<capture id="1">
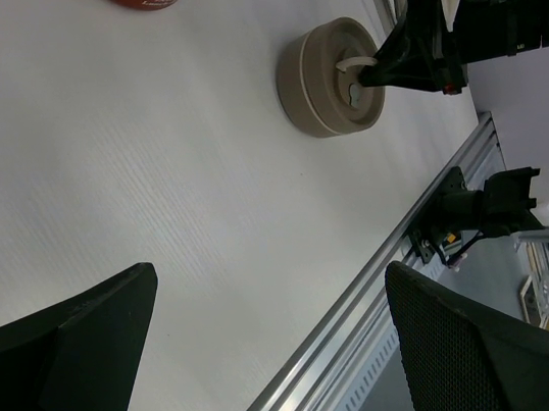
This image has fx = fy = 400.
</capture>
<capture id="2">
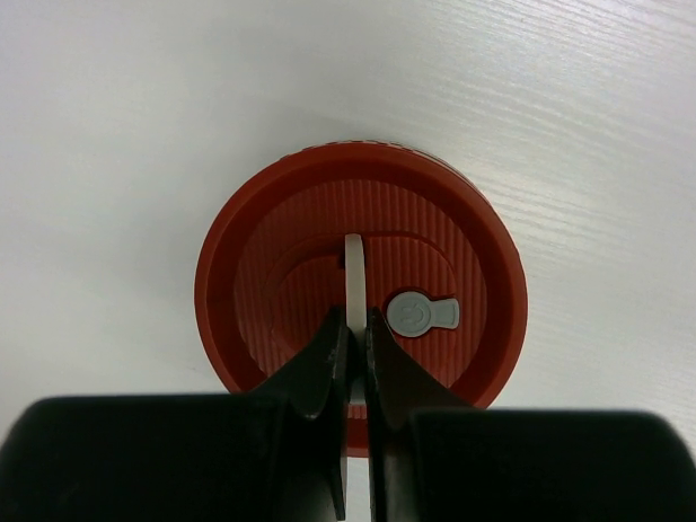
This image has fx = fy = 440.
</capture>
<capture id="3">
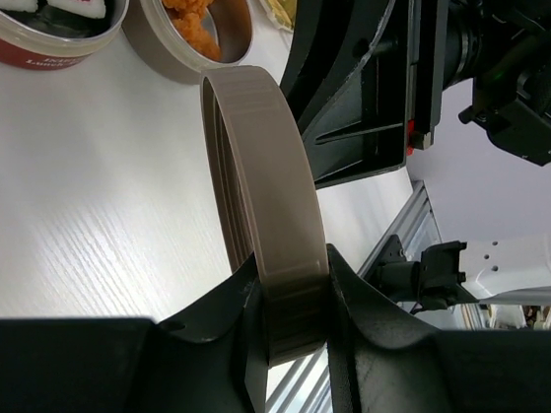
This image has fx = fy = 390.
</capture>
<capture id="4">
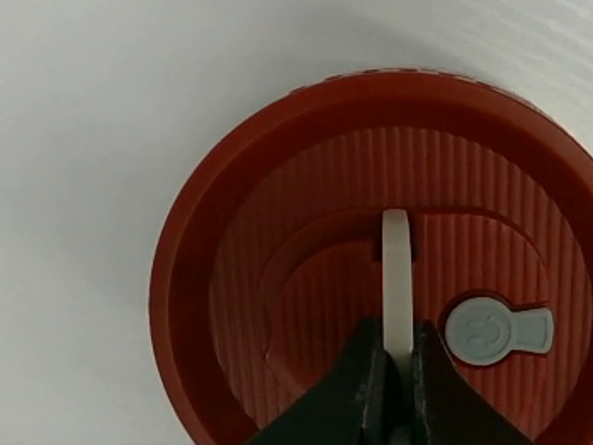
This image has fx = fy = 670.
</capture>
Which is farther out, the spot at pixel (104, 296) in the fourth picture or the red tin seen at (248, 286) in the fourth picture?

The spot at pixel (104, 296) in the fourth picture

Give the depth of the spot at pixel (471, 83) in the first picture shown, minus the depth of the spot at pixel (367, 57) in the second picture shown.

635 mm

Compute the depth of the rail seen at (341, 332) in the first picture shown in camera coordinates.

480 mm

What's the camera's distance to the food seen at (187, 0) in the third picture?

341 mm

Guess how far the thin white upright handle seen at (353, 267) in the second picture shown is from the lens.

136 mm

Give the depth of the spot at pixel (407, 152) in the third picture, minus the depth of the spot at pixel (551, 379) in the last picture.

65 mm

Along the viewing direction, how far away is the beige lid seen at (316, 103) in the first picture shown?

396 mm

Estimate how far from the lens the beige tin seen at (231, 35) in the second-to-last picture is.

384 mm

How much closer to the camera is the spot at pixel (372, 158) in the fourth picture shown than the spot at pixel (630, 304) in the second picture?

49 mm

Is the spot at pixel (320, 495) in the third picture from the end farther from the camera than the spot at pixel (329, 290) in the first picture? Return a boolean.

False

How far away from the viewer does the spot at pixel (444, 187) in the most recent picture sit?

145 mm

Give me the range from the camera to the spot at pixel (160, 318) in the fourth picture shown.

156 mm

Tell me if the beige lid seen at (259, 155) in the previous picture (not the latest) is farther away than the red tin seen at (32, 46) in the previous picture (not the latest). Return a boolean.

False

